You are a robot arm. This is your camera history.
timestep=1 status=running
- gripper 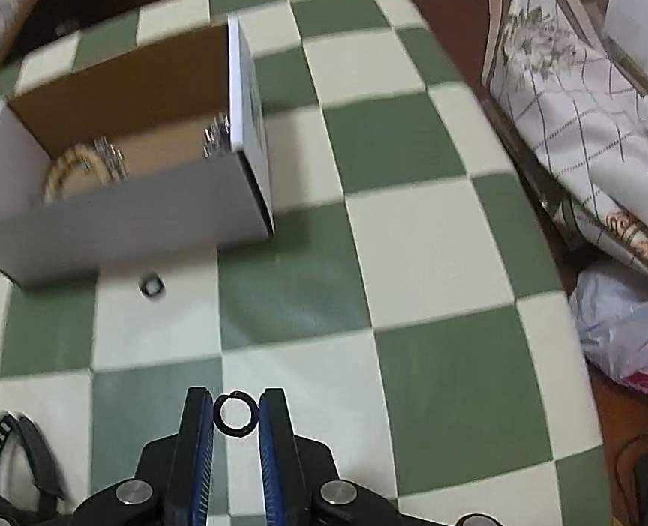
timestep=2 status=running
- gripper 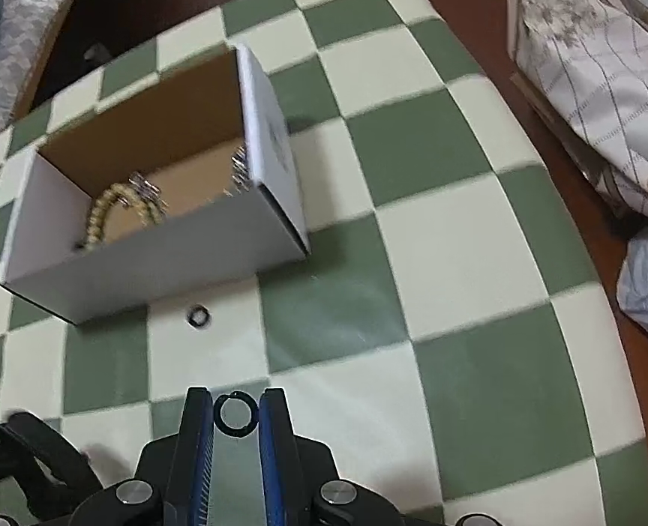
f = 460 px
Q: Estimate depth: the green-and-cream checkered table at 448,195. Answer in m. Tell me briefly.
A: 0.256 m from the camera.
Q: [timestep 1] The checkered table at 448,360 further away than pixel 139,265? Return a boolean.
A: False
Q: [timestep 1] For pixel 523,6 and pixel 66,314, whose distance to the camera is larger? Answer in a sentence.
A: Pixel 523,6 is farther.
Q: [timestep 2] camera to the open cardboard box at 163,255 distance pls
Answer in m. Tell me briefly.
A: Roughly 0.237 m.
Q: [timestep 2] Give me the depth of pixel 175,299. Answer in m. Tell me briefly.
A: Looks like 0.277 m.
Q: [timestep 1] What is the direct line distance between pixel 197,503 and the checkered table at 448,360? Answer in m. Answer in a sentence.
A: That's roughly 0.162 m.
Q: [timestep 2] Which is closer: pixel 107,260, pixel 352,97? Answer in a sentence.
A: Pixel 107,260 is closest.
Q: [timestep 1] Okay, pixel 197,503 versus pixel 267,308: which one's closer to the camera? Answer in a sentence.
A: Pixel 197,503 is in front.
